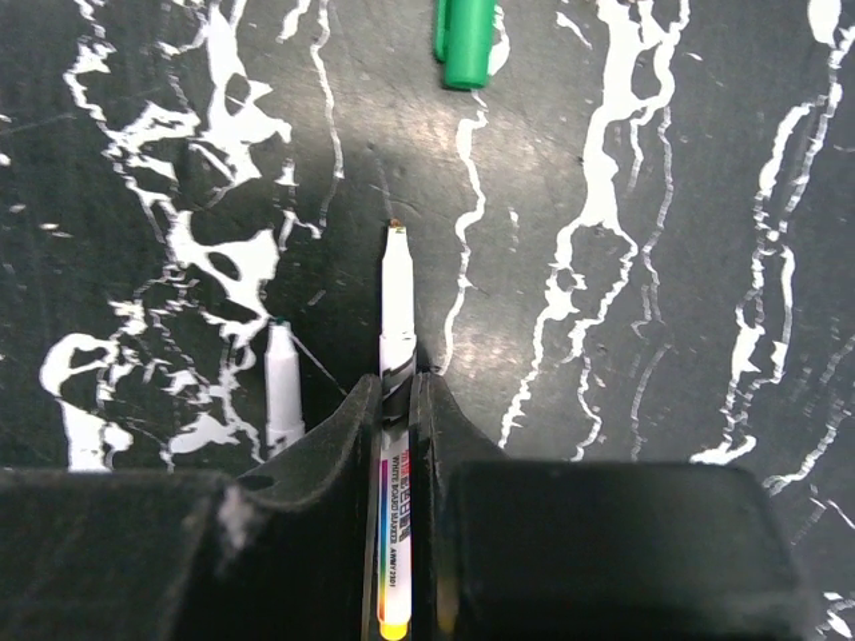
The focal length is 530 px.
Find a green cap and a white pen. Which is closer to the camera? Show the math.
Green cap: at (464, 20), depth: about 12.1 cm
White pen: at (286, 428), depth: about 14.6 cm
Comparison: 12.1 < 14.6
Closer to the camera: green cap
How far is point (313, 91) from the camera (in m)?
0.130
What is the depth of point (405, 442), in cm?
14.6
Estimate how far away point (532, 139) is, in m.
0.140
